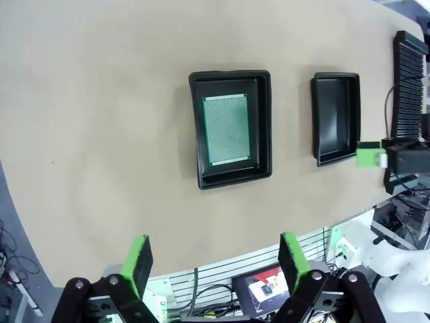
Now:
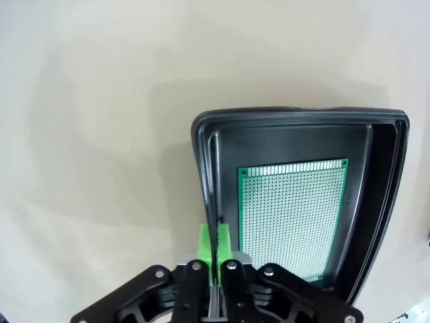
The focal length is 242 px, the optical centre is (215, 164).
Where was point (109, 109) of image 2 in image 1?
[146, 75]
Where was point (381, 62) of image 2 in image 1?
[254, 57]
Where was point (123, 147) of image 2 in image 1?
[150, 89]
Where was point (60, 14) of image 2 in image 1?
[126, 36]
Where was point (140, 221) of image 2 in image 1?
[153, 122]
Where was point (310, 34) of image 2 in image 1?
[221, 49]
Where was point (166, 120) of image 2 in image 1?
[168, 79]
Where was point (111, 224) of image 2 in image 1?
[140, 125]
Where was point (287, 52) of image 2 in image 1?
[212, 56]
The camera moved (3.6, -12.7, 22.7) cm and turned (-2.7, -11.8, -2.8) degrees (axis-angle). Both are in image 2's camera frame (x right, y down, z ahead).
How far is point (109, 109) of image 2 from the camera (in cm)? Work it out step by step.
In image 1: (146, 75)
Lens distortion: too large to triangulate
Depth ≈ 13.2 cm
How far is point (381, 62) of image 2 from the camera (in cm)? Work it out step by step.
In image 1: (254, 57)
Lens distortion: too large to triangulate
Depth ≈ 13.4 cm
